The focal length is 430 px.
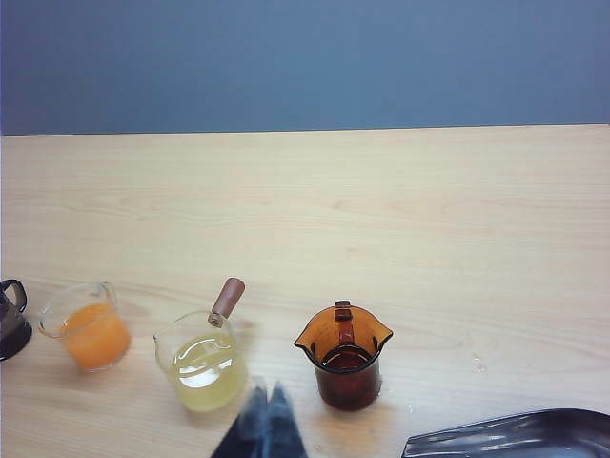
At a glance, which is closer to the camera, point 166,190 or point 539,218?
point 539,218

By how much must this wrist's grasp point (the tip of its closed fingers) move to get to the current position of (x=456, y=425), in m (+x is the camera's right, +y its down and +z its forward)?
(0.116, 0.108, 0.224)

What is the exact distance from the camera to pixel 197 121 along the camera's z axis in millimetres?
731

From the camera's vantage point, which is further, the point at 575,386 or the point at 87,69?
the point at 87,69

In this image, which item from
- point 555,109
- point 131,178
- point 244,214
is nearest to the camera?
point 244,214

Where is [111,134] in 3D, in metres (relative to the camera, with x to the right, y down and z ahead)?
(-0.361, -0.169, 0.788)

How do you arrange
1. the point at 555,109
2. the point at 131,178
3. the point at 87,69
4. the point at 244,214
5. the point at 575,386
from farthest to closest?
the point at 87,69 > the point at 131,178 > the point at 555,109 > the point at 244,214 > the point at 575,386

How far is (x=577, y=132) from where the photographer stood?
594 mm

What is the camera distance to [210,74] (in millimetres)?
668

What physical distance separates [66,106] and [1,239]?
0.966 feet

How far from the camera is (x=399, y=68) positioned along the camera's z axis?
0.603m

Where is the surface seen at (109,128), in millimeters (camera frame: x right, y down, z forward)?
(-361, -178, 780)

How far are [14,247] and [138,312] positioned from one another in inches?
9.64

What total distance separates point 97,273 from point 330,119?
395mm

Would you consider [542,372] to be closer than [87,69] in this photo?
Yes

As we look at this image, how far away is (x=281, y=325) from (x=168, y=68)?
1.551 ft

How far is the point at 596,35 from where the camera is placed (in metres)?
0.527

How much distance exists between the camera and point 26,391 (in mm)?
391

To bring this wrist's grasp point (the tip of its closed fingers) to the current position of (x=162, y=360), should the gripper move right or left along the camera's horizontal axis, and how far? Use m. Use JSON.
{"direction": "left", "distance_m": 0.116}

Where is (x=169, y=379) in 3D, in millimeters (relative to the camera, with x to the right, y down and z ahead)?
(-113, 121, 347)

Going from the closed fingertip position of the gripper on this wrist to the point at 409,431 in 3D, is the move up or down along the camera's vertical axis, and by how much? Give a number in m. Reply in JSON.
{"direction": "down", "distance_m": 0.113}

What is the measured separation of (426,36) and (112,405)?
1.801ft

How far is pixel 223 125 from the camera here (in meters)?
0.725

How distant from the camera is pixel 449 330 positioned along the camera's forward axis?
0.382 m

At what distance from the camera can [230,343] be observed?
1.195 feet

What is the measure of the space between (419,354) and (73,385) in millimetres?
307

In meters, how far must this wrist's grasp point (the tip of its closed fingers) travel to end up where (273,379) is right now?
0.288
